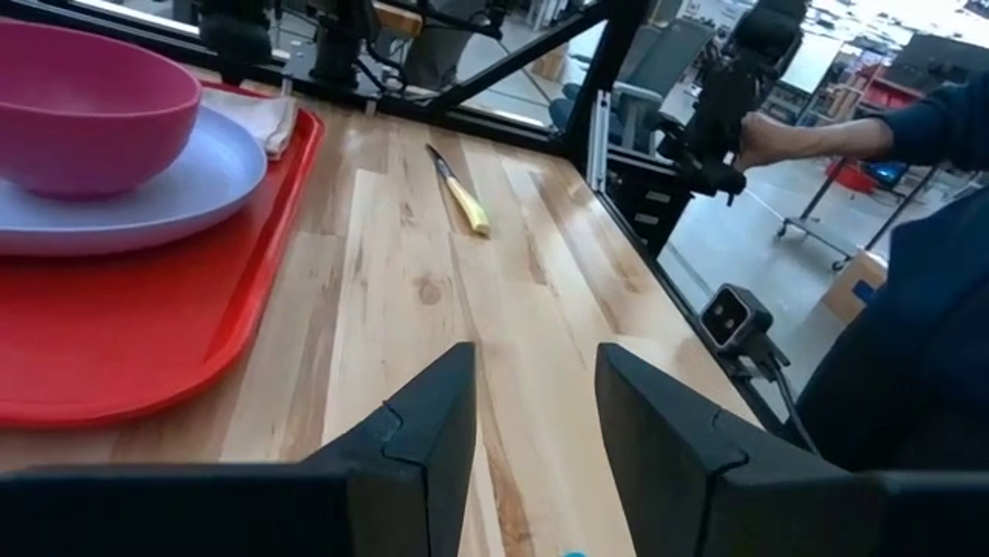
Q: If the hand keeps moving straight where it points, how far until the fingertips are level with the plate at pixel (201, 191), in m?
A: 0.272 metres
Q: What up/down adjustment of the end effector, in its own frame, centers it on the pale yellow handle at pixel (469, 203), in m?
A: 0.043 metres down
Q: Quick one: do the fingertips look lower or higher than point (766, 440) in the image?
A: higher
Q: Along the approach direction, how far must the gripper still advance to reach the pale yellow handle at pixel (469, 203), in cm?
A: 41.4 centimetres
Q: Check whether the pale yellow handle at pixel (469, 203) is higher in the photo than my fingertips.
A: yes
